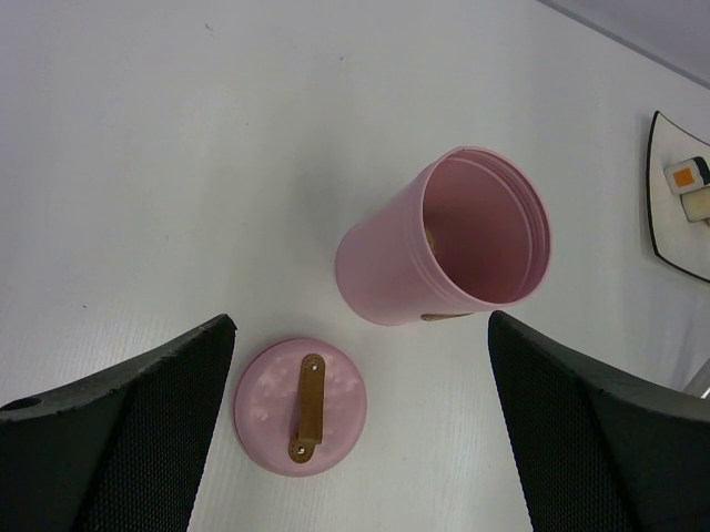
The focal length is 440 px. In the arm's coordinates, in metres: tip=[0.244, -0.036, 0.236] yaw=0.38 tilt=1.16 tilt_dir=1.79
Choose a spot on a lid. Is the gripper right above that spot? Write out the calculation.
Lid: pixel (280, 377)
Where the gripper would land: (262, 354)
Offset right in the image ≈ 0.013 m
Offset up in the image ≈ -0.018 m
Image right, in the arm's axes = (cos(yaw), sin(yaw)) = (cos(0.38), sin(0.38)) = (0.929, 0.371)
Image up, in the arm's axes = (-sin(yaw), cos(yaw)) = (-0.371, 0.929)
Move = offset right × image right + offset up × image up = 0.013 × (0.929, 0.371) + (-0.018) × (-0.371, 0.929) = (0.019, -0.012) m
Goal = tip + move = (0.244, -0.036) + (0.019, -0.012) = (0.263, -0.048) m
Distance to move = √(0.019² + (-0.012)²) = 0.022 m
Lined up (within 0.02 m)? 0.022 ≥ 0.02, so no
